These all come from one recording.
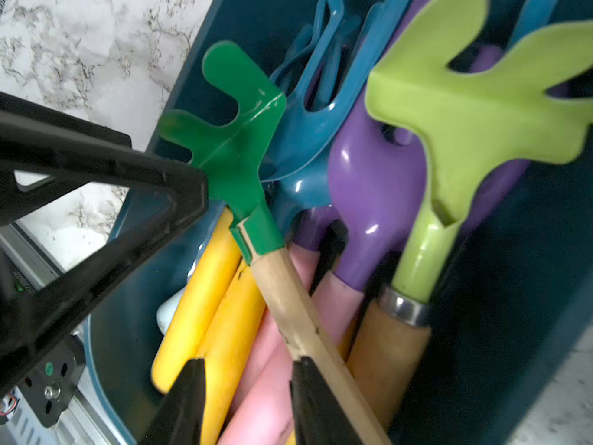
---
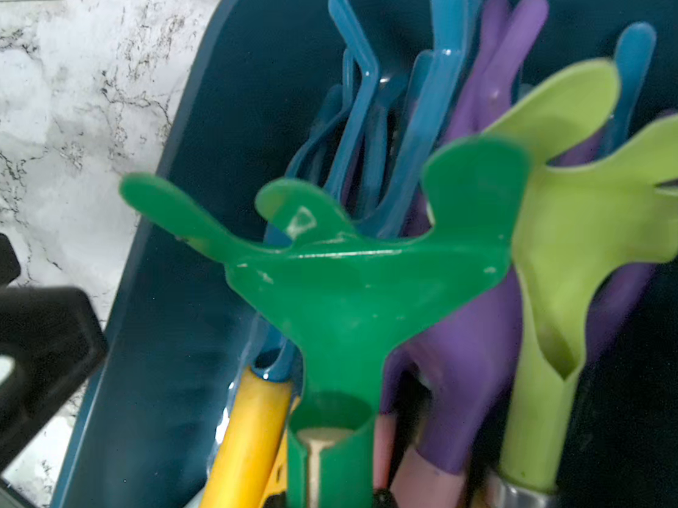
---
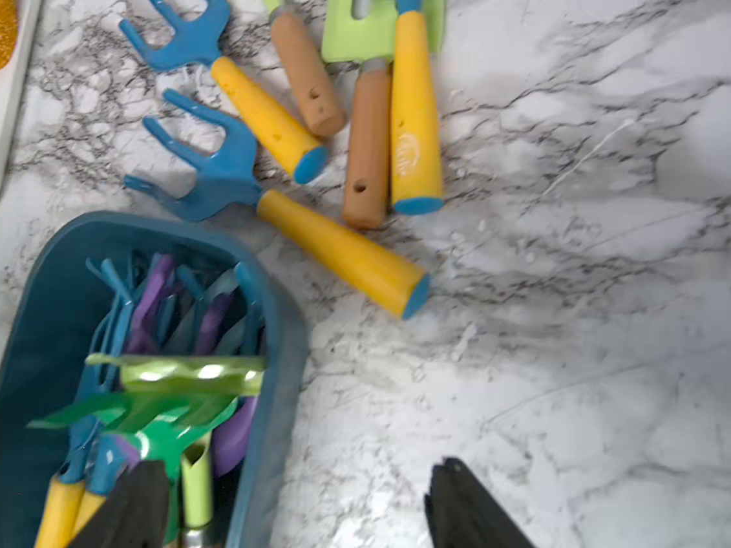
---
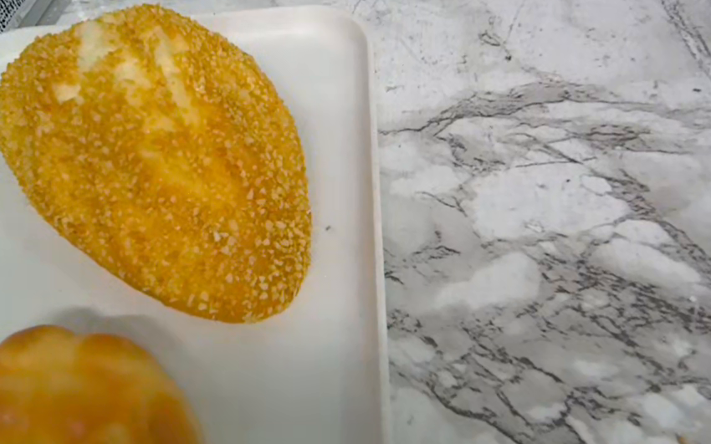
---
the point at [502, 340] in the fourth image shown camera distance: 19.4 centimeters
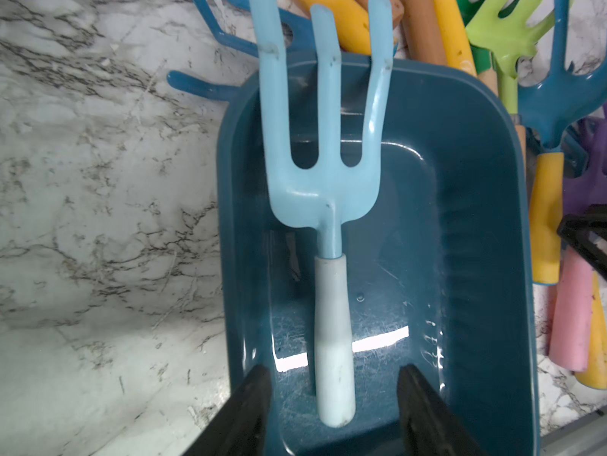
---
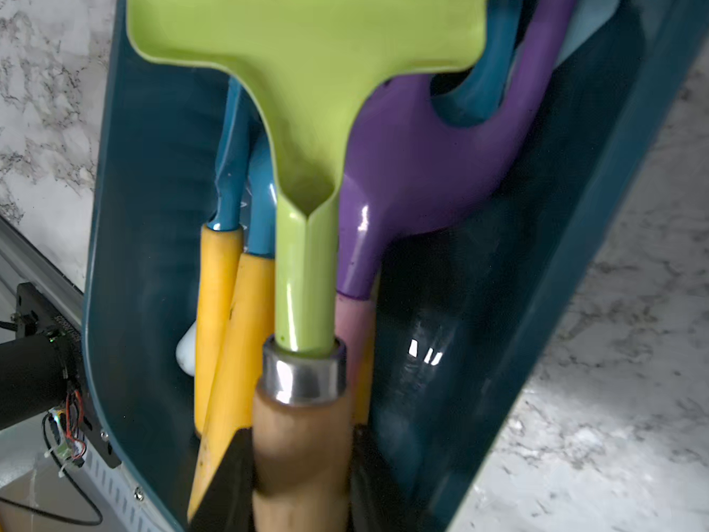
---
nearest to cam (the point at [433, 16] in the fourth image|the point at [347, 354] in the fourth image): the point at [347, 354] in the fourth image
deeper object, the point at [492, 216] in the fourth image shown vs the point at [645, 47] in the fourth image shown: the point at [645, 47] in the fourth image shown
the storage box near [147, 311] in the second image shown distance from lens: 13.3 centimeters
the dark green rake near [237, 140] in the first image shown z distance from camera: 11.4 centimeters
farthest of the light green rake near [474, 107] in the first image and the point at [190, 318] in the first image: the point at [190, 318] in the first image
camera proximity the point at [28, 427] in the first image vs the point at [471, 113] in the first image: the point at [471, 113] in the first image
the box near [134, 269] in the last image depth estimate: 15.7 centimeters
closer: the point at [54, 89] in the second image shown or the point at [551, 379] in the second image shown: the point at [551, 379] in the second image shown
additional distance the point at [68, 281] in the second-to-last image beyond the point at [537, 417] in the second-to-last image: 3.2 centimeters
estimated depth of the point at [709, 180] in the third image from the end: 22.7 centimeters
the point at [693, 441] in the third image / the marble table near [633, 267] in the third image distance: 6.7 centimeters
